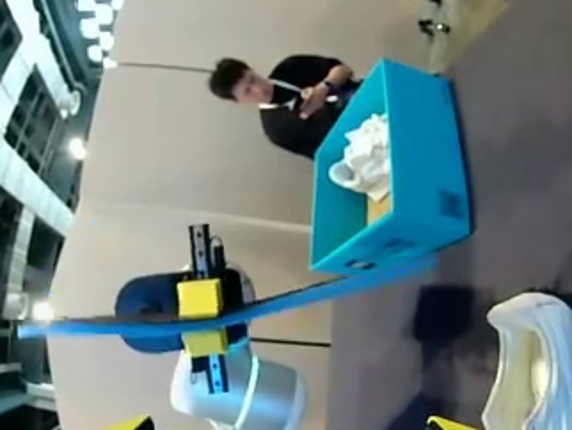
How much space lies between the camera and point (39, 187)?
477.1 centimetres

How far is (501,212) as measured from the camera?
456 millimetres

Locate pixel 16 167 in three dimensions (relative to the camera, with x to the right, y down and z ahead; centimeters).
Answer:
(-371.7, -85.4, 424.1)

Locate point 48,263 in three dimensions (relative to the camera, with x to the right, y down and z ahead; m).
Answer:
(-3.769, 0.604, 5.071)

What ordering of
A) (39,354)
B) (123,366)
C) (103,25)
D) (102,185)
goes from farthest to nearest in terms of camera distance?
1. (39,354)
2. (103,25)
3. (102,185)
4. (123,366)

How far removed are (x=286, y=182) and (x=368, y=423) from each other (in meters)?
1.53

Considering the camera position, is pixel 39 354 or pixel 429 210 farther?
pixel 39 354

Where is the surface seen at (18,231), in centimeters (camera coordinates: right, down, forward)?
(-394.2, 4.7, 453.2)

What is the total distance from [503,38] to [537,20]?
0.08m

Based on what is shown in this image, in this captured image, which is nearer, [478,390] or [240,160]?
[478,390]

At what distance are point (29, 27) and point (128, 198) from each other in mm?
3689

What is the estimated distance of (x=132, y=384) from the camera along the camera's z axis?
62.18 inches

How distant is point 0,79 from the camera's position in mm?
3338

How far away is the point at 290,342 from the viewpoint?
1.73 metres

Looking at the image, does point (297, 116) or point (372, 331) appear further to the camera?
point (297, 116)

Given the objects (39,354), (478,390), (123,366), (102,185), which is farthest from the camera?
(39,354)

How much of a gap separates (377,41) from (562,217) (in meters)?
2.08

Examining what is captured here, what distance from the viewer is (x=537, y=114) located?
1.328 feet

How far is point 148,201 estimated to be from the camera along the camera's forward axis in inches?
76.14

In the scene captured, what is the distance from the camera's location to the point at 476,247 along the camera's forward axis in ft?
1.63

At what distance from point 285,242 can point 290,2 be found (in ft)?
4.69

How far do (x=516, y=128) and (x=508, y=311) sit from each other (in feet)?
0.95

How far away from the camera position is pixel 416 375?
1.883ft
